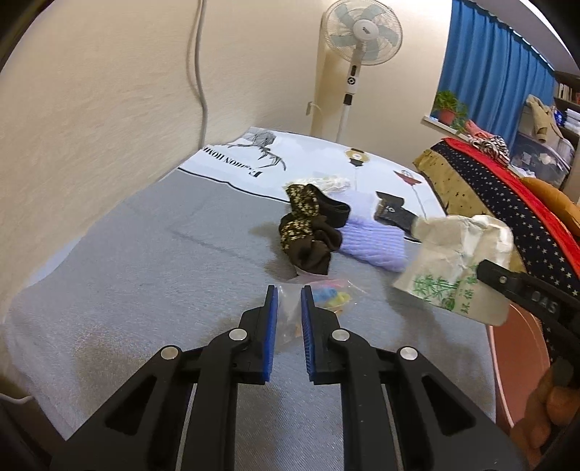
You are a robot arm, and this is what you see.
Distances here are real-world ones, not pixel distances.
How much distance lies between pixel x=242, y=149 and pixel x=136, y=261, point to point? 32.0 centimetres.
How far is pixel x=136, y=261 from me, looking through this camera? 18.6 centimetres.
distance pixel x=417, y=145 and pixel x=288, y=349 166.8 centimetres.
Who's closer to the camera, pixel x=432, y=307 or pixel x=429, y=134? Pixel x=432, y=307.
Based on this photo, what's the distance between pixel x=429, y=134 and pixel x=258, y=416? 175.1 centimetres.
Tell me the distance from the camera to pixel x=288, y=349. 15.5 centimetres.
